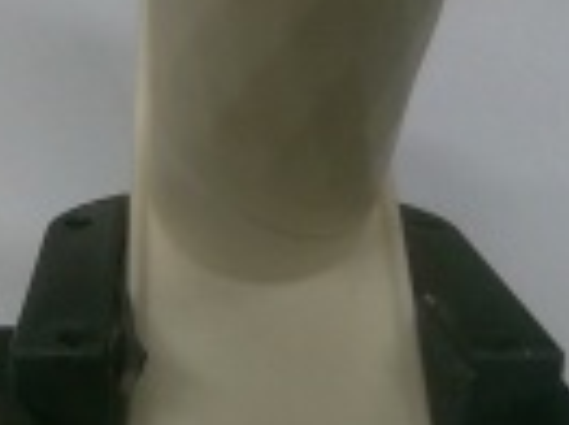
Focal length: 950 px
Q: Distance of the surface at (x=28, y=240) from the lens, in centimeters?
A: Approximately 20.8 centimeters.
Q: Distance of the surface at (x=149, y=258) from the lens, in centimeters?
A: Approximately 9.1 centimeters.
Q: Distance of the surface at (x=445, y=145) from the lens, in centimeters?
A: Approximately 24.4 centimeters.
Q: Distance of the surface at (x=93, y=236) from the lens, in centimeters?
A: Approximately 9.9 centimeters.
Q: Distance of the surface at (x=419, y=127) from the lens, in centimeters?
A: Approximately 24.6 centimeters.
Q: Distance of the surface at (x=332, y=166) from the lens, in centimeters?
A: Approximately 8.3 centimeters.
